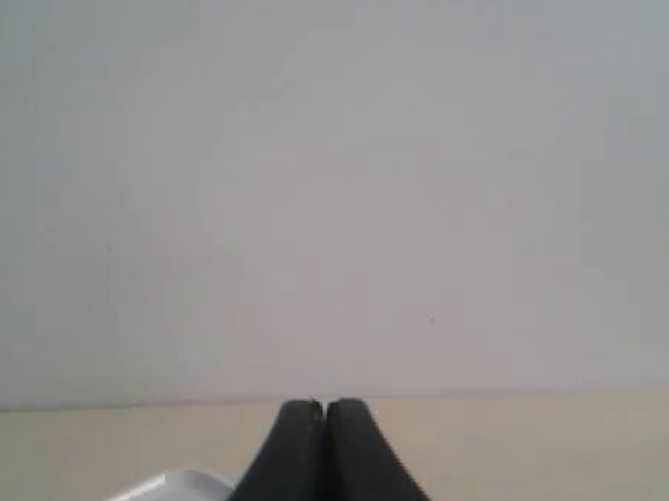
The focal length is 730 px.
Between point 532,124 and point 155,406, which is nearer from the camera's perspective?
point 532,124

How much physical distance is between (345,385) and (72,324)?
272mm

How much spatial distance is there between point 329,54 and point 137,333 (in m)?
0.32

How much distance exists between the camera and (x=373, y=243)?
68.6 cm

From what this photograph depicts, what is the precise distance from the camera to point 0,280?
0.68m

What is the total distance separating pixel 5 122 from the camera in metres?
0.64

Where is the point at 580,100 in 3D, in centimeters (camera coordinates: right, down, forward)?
(21.6, -13.2, 65.3)

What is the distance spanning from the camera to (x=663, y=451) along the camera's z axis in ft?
2.05

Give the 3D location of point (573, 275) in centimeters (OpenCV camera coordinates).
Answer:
(22.7, 2.4, 70.6)

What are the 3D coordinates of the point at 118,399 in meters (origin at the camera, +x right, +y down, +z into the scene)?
(-0.215, 0.148, 0.726)

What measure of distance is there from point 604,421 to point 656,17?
14.08 inches

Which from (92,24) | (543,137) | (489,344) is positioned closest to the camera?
(92,24)

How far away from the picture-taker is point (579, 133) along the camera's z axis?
662 millimetres

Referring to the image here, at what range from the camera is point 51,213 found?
2.172 ft

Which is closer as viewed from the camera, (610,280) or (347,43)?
(347,43)

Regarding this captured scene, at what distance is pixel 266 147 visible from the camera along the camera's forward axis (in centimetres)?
65.2

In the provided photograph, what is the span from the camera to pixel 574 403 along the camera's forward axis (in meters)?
0.71

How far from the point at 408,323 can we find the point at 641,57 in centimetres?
31.4

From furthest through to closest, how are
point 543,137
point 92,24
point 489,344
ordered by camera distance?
point 489,344, point 543,137, point 92,24

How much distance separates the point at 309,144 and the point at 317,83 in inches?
2.11

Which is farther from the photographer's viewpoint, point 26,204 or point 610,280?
point 610,280

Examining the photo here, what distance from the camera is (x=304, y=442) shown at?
99mm

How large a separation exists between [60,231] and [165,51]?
0.19m
